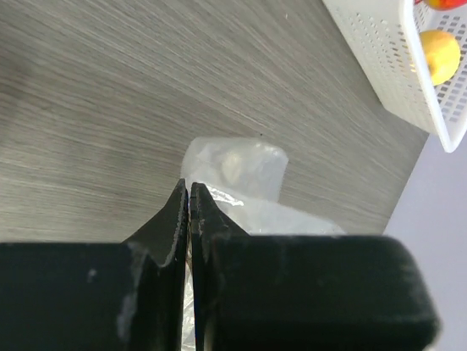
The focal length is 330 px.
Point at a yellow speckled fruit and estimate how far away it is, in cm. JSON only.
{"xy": [440, 45], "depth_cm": 42.3}
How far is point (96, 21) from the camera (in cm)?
21.1
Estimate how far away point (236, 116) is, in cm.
31.9
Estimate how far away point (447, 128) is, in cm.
47.1
